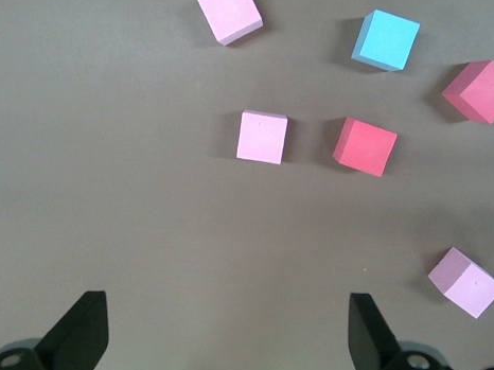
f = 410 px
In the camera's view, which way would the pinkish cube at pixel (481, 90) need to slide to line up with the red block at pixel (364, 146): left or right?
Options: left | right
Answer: left
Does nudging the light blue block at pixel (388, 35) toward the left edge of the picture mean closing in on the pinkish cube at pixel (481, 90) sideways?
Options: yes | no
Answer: no
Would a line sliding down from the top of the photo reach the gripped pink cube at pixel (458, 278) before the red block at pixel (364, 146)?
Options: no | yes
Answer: no
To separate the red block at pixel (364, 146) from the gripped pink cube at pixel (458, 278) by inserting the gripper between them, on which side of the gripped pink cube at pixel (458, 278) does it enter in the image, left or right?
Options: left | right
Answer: left
